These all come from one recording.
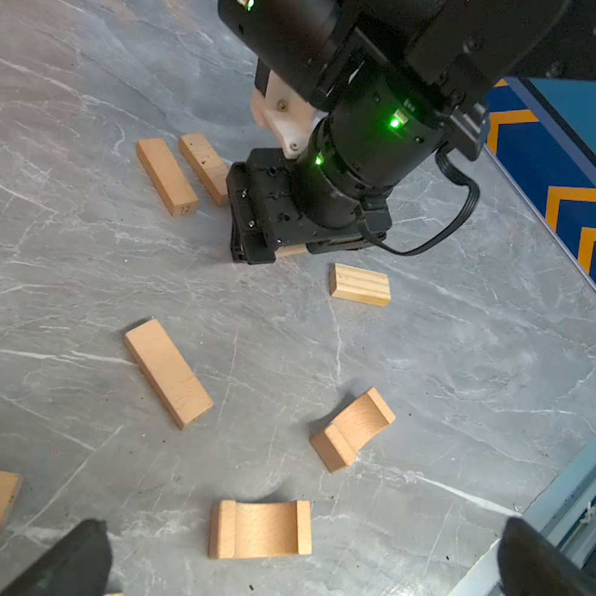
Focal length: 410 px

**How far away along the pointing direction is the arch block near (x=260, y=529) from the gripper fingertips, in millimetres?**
117 mm.

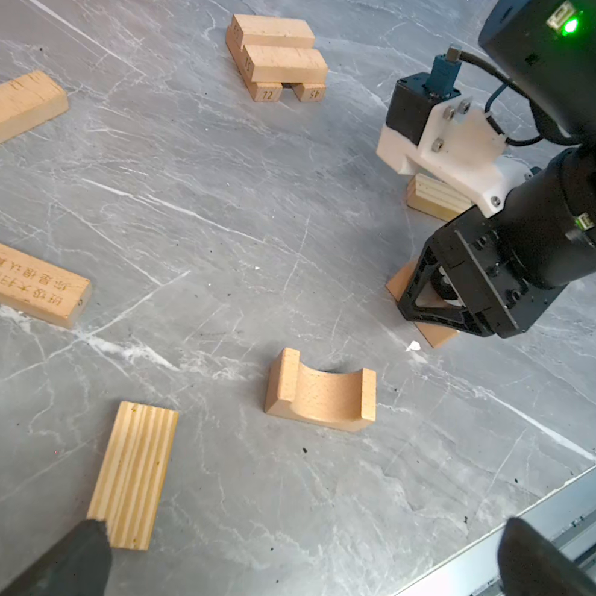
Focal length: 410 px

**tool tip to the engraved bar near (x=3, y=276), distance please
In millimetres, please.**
206 mm.

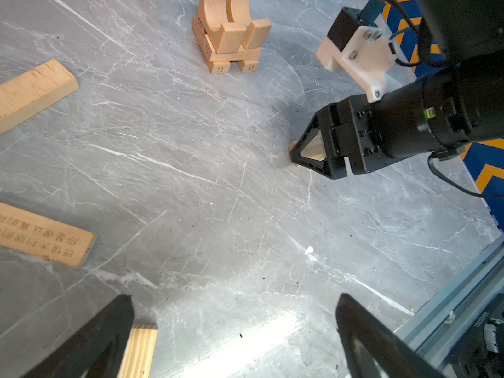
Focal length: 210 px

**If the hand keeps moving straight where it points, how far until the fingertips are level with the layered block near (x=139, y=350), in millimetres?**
28 mm.

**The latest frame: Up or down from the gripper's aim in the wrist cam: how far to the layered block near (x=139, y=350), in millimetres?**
Down 83 mm.

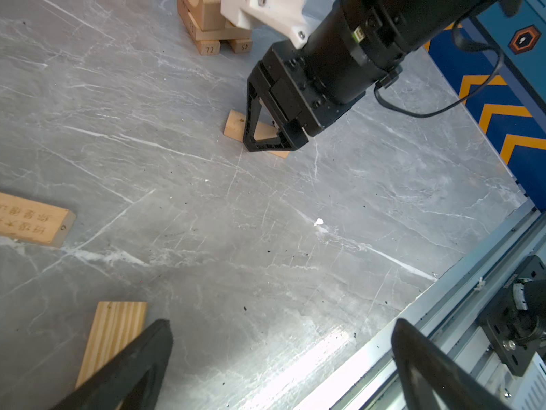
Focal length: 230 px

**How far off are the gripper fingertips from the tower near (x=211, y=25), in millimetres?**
302 mm.

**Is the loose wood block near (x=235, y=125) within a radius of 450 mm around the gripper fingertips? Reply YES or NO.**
YES.

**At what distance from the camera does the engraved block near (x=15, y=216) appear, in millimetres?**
157 mm.

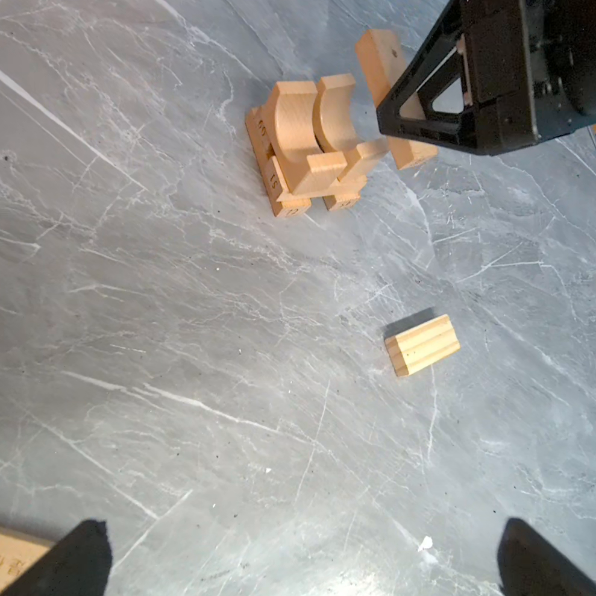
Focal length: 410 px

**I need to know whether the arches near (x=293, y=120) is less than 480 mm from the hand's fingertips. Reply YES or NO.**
YES.

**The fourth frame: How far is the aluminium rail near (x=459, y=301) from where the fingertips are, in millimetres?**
314 mm.

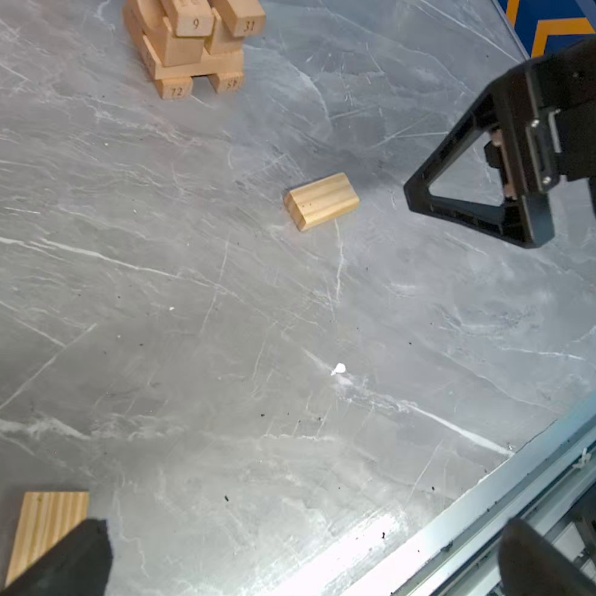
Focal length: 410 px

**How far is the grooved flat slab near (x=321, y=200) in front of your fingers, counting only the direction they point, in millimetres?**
273 mm.

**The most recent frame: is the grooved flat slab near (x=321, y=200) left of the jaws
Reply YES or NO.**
NO.

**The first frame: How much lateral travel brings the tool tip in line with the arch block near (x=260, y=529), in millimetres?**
Left 27 mm.

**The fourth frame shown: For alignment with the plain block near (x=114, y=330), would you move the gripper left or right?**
Left.

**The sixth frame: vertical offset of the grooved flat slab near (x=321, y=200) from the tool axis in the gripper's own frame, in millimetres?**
Up 14 mm.

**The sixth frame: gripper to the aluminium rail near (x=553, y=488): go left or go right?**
Right.

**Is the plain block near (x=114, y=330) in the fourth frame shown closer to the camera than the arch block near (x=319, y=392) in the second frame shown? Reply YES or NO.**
YES.

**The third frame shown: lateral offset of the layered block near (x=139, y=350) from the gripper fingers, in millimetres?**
Left 69 mm.

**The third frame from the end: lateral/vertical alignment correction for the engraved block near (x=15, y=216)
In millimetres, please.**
Left 181 mm and up 8 mm.

